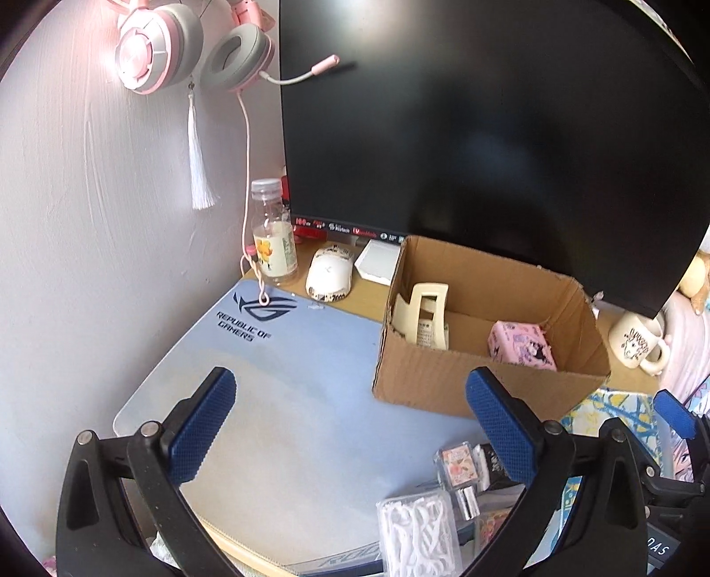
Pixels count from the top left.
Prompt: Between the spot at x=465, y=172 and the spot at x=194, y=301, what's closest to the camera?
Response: spot at x=465, y=172

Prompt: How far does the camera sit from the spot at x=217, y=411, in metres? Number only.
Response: 0.087

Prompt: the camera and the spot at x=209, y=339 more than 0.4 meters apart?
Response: no

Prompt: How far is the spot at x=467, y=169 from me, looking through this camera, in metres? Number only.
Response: 0.237

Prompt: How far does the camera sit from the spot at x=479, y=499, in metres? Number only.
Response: 0.175

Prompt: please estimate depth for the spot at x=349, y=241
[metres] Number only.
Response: 0.500

